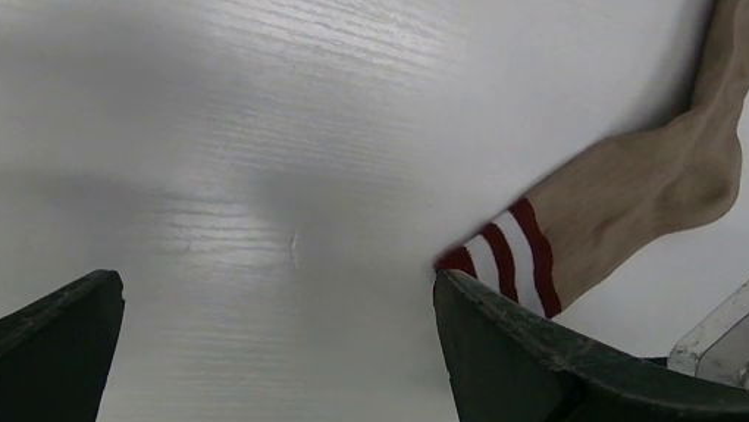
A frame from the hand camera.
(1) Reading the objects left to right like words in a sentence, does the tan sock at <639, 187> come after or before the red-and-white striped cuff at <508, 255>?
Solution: after
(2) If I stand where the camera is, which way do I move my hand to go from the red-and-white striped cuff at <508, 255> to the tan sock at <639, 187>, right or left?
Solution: right
